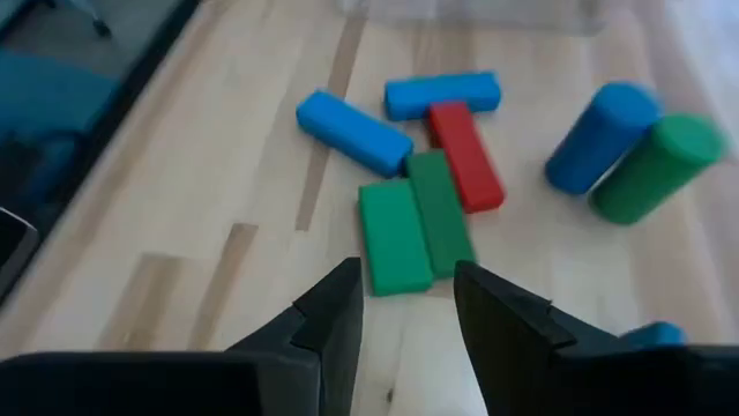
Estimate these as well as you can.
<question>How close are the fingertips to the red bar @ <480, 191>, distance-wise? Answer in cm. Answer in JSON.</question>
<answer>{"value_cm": 11.1}</answer>
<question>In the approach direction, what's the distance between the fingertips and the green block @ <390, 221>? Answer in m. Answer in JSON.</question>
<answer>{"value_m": 0.087}</answer>
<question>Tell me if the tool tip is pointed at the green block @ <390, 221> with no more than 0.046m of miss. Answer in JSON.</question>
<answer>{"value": true}</answer>
